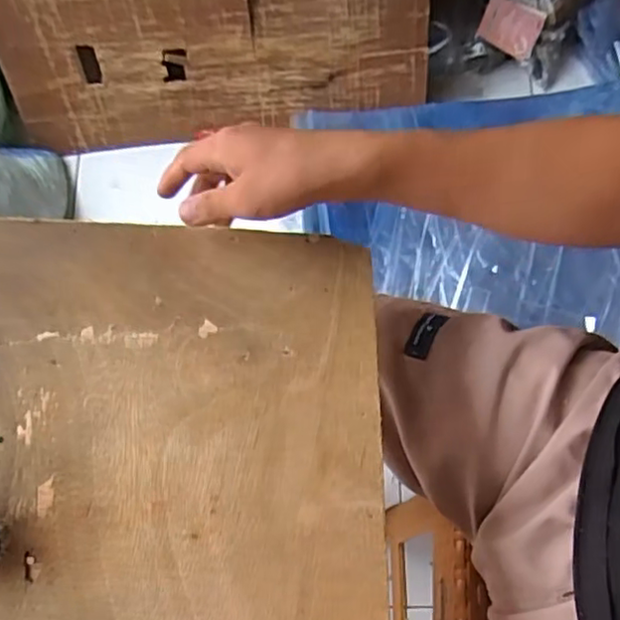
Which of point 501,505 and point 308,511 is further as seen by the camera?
point 501,505

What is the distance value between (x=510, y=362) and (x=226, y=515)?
0.843 feet

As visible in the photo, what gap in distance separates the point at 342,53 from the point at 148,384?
45.06 inches

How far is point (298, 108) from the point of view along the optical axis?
58.34 inches

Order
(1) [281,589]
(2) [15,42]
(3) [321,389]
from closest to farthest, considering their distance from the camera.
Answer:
(1) [281,589] < (3) [321,389] < (2) [15,42]

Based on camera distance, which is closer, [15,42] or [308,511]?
[308,511]

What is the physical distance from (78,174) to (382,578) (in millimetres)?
1318

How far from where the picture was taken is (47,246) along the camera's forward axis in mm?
500

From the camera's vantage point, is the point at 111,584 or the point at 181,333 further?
the point at 181,333

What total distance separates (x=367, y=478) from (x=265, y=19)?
3.834 feet

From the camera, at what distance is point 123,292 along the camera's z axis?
1.566 feet

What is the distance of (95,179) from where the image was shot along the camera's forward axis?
4.865 feet

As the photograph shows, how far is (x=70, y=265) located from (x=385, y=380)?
26.2 cm

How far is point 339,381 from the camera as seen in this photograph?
43.7 centimetres

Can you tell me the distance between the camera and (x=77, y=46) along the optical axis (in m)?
1.379

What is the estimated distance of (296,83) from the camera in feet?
4.752

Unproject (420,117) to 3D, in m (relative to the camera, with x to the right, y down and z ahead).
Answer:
(0.230, -0.370, 1.446)

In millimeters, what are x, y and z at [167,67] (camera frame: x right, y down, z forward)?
(-282, -448, 1403)

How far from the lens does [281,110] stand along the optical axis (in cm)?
147.8

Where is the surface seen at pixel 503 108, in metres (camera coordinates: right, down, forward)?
(0.405, -0.393, 1.464)

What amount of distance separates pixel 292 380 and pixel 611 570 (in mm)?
250

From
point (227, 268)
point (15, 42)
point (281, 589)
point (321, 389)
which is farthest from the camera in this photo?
point (15, 42)

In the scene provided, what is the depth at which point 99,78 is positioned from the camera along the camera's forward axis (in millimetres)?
1419
